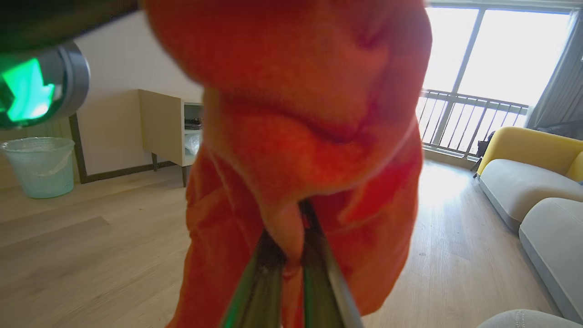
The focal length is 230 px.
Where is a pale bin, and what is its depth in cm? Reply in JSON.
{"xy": [38, 166], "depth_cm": 95.3}
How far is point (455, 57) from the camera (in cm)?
284.1
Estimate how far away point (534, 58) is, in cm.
240.7
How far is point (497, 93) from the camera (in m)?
2.67
